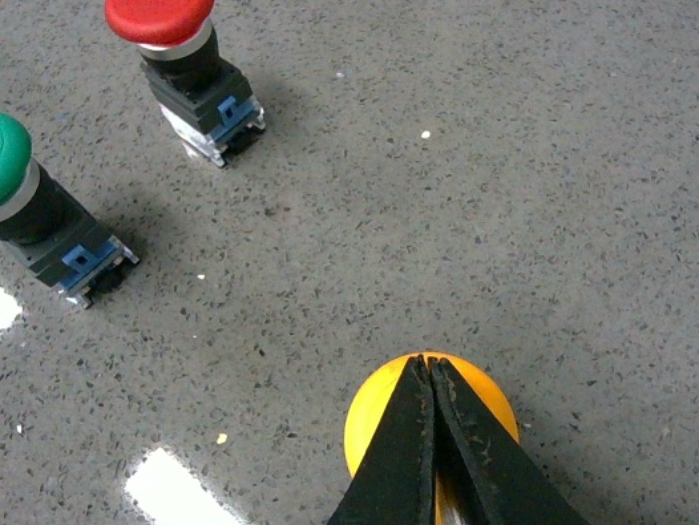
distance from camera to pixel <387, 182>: 235 mm.
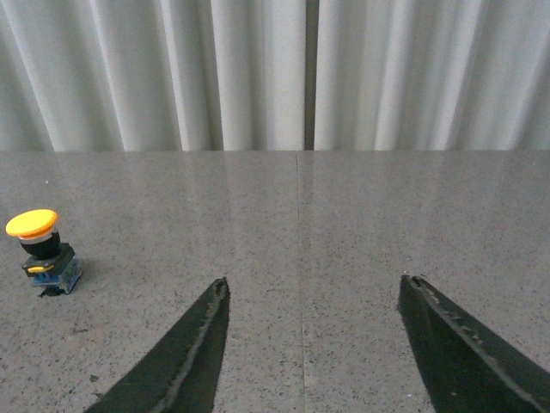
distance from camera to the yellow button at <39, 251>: 299 mm.
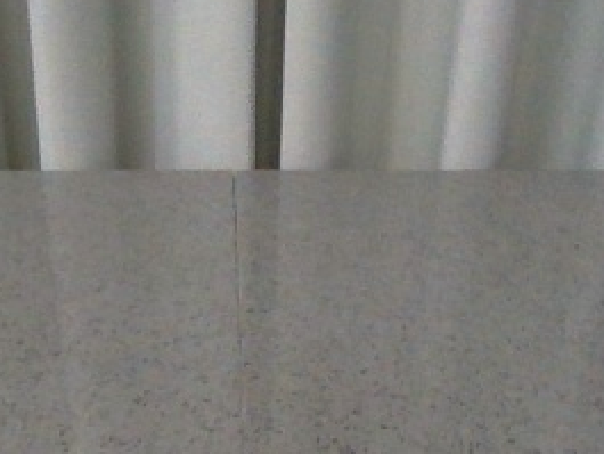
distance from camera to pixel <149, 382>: 402 mm.
